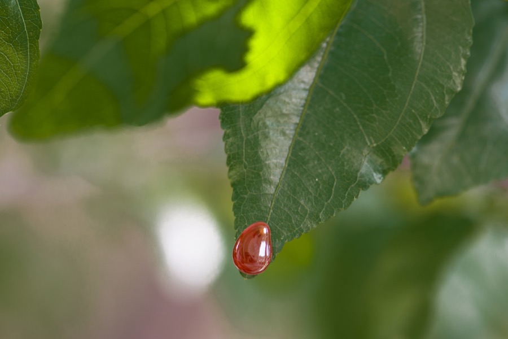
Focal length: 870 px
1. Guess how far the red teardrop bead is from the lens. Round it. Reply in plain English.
The red teardrop bead appears at a camera distance of 18 centimetres.
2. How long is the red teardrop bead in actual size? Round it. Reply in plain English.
The object referred to as the red teardrop bead is roughly 1 centimetre long.
